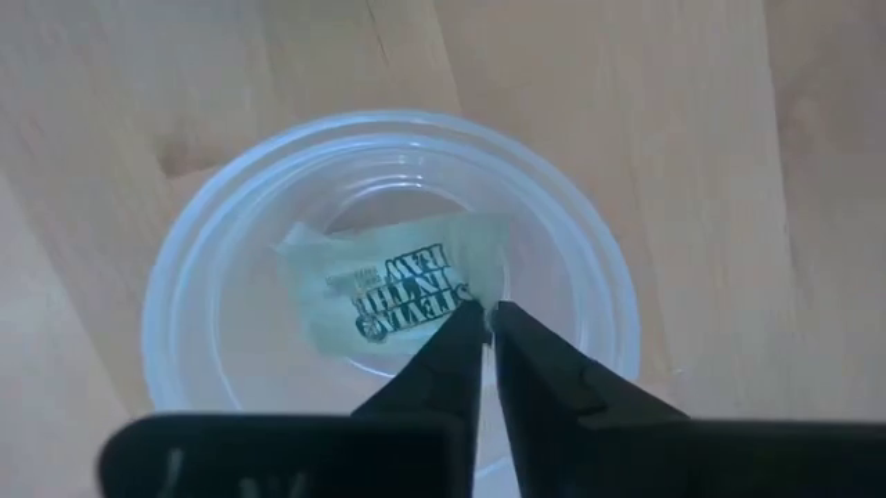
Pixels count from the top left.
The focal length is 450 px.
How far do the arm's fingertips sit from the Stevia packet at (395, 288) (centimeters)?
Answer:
Approximately 3.6 cm.
